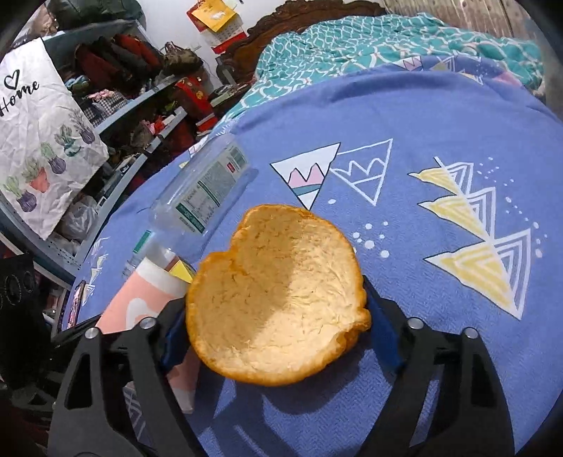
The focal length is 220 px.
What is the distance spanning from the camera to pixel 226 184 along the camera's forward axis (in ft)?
0.768

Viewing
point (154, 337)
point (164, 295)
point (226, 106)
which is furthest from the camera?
point (226, 106)

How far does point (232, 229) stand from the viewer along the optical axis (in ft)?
0.704

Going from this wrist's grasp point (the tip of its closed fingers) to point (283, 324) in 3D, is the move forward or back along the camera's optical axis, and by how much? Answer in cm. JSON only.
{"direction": "back", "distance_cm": 4.4}

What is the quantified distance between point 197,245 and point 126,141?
1.445 m

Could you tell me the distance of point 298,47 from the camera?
1.282 metres

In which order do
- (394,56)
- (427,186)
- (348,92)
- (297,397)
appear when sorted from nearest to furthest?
(297,397), (427,186), (348,92), (394,56)

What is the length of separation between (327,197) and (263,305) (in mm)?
124

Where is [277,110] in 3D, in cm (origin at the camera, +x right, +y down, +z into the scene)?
(-0.7, -23.9, 40.2)

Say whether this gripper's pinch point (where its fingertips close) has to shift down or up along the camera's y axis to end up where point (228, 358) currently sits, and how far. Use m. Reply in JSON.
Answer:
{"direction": "down", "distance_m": 0.018}

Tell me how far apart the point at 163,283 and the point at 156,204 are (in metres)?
0.116

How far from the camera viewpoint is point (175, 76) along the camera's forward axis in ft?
5.080

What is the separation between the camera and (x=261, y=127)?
38.9cm

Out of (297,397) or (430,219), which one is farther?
(430,219)

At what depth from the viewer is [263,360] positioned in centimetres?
7.6

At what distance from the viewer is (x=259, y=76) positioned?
4.714 feet

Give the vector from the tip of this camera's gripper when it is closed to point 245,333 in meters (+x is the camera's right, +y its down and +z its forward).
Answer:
(-0.016, 0.009, -0.046)

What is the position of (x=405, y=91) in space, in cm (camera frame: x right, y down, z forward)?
(20.5, -22.3, 26.5)

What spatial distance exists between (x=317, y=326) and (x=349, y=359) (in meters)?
0.040

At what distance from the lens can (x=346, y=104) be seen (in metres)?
0.311

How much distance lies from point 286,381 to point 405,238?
113 millimetres

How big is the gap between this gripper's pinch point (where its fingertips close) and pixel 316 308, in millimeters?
43

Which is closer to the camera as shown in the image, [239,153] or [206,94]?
[239,153]

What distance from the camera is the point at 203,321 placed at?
0.085 metres

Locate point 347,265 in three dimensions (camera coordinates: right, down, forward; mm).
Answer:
(31, 18, 98)

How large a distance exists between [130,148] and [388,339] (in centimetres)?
160.9

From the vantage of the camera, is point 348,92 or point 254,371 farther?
point 348,92
